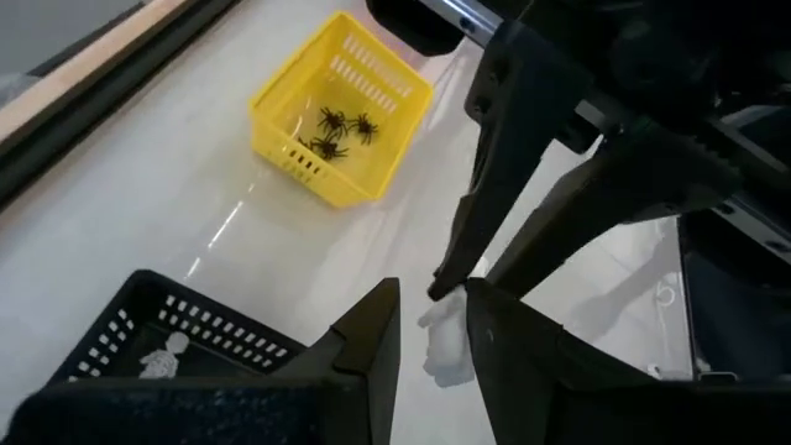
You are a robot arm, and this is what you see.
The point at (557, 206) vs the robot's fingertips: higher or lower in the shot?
In the shot, the point at (557, 206) appears higher than the robot's fingertips.
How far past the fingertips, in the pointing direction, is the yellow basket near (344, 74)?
31.7 centimeters.
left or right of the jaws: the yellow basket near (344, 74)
Left, I think.
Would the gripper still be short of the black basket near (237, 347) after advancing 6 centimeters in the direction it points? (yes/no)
yes
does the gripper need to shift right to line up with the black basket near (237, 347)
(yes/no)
no
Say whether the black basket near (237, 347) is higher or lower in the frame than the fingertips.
In the frame, the black basket near (237, 347) appears lower than the fingertips.
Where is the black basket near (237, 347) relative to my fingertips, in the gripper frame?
The gripper should go 11.1 centimeters left, 10.0 centimeters down and 11.0 centimeters forward.
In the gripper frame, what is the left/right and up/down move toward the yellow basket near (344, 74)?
Shift 6.5 centimeters left and 6.1 centimeters up.
